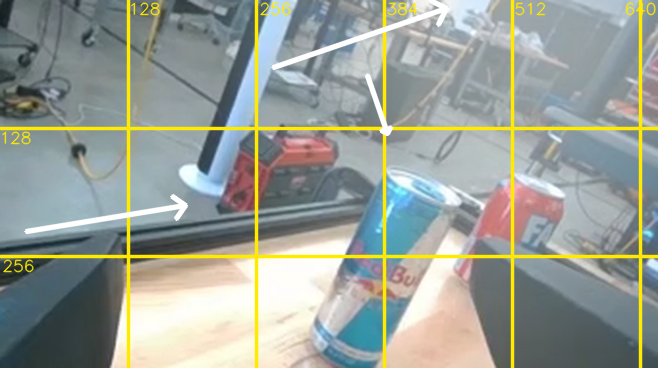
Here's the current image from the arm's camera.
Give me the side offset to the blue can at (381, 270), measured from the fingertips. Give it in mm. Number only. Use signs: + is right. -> 75
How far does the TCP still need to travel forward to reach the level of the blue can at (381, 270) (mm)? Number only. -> 247
